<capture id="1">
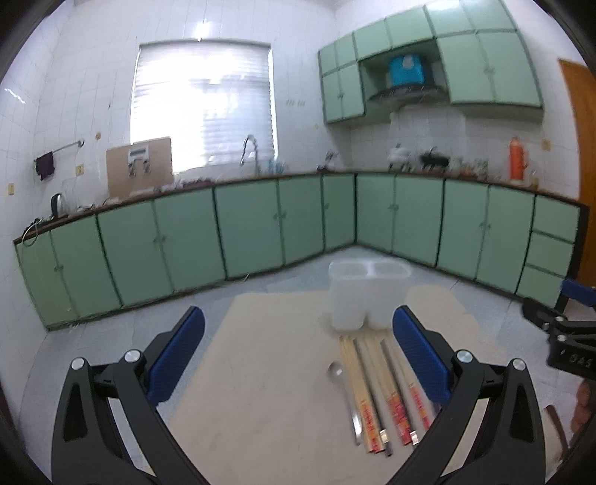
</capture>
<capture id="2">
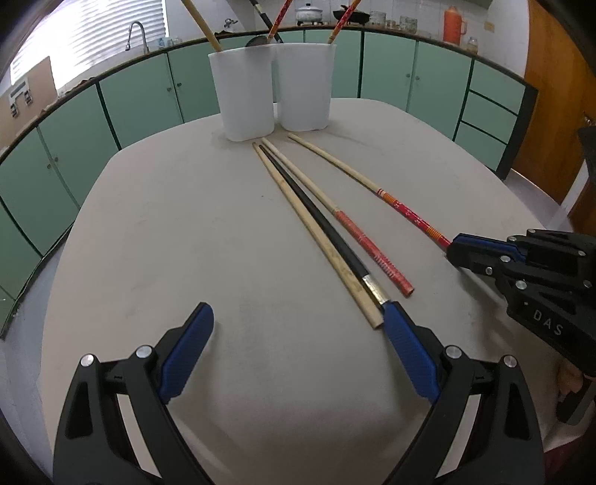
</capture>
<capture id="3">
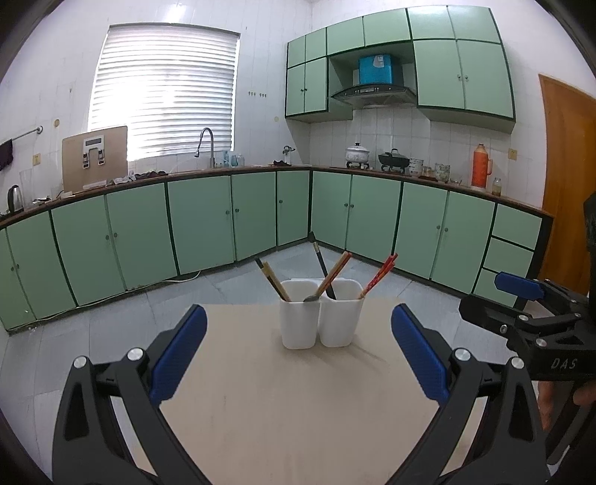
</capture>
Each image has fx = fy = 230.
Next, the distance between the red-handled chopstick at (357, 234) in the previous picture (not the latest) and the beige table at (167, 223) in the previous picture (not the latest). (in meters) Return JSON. {"estimate_m": 0.15}
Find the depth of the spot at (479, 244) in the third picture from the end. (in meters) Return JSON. {"estimate_m": 1.26}
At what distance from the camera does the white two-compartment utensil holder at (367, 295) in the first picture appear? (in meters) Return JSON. {"estimate_m": 0.39}
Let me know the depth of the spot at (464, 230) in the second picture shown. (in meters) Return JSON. {"estimate_m": 0.16}
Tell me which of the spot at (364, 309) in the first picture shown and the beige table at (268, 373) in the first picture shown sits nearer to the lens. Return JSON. {"estimate": "beige table at (268, 373) in the first picture shown"}
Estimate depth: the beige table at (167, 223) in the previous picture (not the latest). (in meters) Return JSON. {"estimate_m": 0.17}
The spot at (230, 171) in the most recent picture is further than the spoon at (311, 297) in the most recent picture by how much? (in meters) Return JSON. {"estimate_m": 1.21}
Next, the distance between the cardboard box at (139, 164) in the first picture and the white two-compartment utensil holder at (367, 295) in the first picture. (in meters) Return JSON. {"estimate_m": 1.72}
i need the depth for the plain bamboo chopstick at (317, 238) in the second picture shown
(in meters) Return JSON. {"estimate_m": 0.15}
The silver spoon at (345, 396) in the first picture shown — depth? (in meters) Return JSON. {"estimate_m": 0.28}
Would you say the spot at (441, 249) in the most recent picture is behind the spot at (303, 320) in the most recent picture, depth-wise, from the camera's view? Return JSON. {"estimate": true}
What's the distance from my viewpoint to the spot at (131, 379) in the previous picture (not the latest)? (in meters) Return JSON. {"estimate_m": 0.05}
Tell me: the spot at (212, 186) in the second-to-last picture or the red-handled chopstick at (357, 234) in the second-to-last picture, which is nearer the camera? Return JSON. {"estimate": "red-handled chopstick at (357, 234) in the second-to-last picture"}
